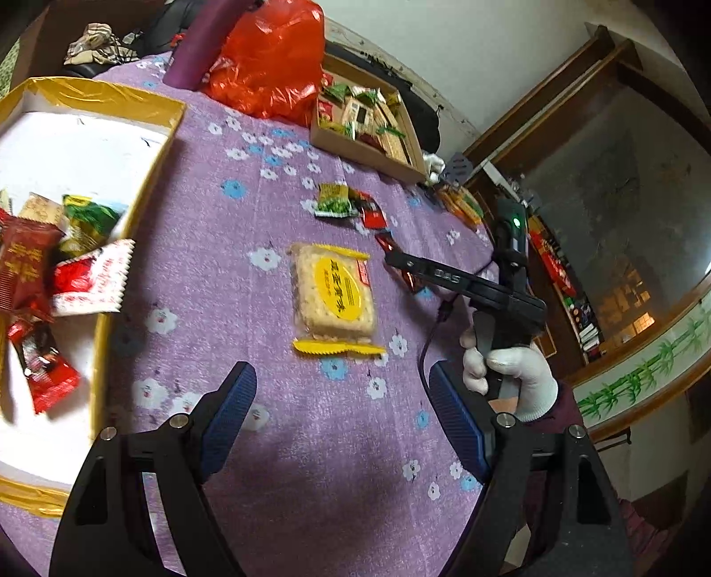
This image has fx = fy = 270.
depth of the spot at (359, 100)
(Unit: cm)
Depth: 43.0 cm.
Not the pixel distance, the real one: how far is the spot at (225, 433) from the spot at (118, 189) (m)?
The distance is about 0.197 m.
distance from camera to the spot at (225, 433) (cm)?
Approximately 7.6 cm.
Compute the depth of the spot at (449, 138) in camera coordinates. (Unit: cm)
I'd say 161.9 cm.
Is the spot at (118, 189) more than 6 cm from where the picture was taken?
Yes
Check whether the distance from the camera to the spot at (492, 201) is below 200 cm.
Yes
